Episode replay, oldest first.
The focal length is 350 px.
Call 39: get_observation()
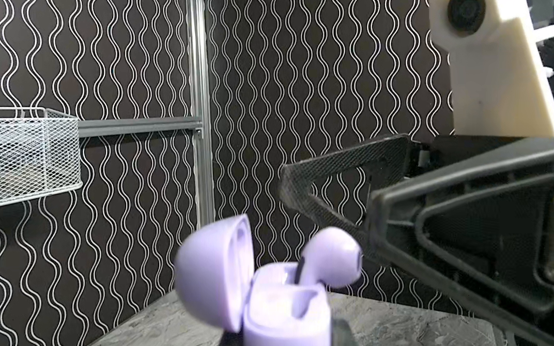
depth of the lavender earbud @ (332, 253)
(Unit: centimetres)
~8.9 cm

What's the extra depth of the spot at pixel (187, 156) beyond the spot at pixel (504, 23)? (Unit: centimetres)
~85.6 cm

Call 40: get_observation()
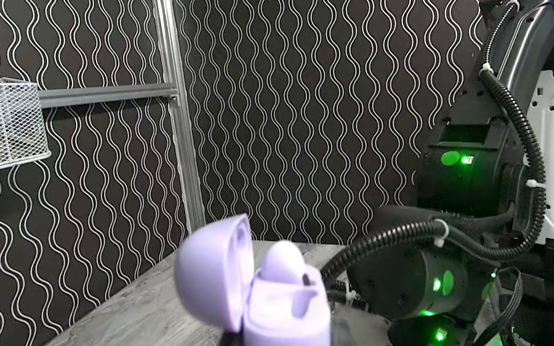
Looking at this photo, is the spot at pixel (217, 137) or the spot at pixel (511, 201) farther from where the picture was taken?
The spot at pixel (217, 137)

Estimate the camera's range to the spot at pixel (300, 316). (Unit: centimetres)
~8.1 cm

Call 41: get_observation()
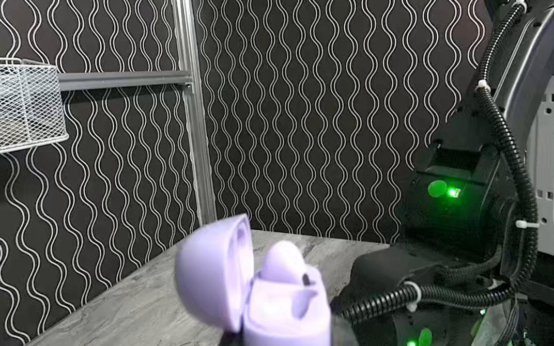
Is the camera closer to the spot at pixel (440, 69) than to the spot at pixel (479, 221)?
Nope

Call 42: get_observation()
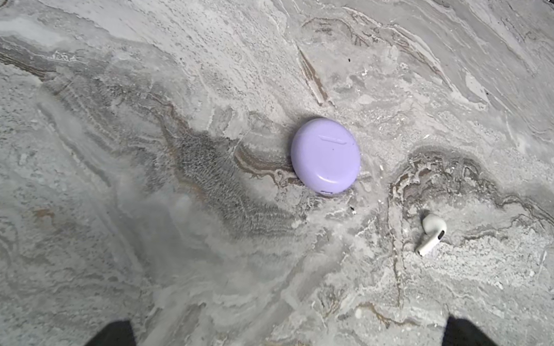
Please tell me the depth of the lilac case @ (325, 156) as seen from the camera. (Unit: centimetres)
~22.8 cm

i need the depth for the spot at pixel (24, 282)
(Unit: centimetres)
~17.2 cm

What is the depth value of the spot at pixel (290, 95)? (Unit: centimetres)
~25.8 cm

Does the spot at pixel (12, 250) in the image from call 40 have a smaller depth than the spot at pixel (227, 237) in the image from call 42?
Nope

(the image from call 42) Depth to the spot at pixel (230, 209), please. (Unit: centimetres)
~21.5 cm

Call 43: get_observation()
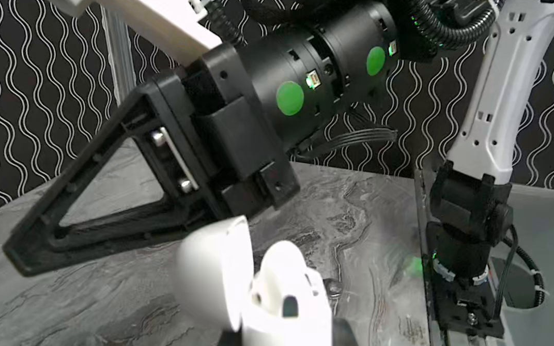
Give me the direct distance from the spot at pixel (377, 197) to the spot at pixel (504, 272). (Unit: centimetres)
~26.5 cm

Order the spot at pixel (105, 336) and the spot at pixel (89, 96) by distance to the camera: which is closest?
The spot at pixel (105, 336)

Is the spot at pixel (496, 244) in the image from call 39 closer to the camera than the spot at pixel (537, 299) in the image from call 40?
Yep

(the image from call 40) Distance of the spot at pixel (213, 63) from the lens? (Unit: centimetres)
~92.5 cm

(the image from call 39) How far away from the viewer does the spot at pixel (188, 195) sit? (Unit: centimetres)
~100.7 cm

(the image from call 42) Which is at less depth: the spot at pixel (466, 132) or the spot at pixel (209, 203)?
The spot at pixel (209, 203)

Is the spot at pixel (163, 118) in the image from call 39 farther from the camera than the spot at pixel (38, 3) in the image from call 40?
Yep

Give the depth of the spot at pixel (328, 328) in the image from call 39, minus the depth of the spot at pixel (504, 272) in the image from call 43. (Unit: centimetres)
-34.0 cm

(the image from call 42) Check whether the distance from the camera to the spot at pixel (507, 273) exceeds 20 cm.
Yep

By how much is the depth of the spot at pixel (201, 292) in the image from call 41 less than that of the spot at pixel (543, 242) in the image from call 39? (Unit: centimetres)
3.4 cm

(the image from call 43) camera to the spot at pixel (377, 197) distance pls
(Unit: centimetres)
~66.0 cm

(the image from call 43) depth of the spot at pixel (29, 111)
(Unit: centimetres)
~70.2 cm

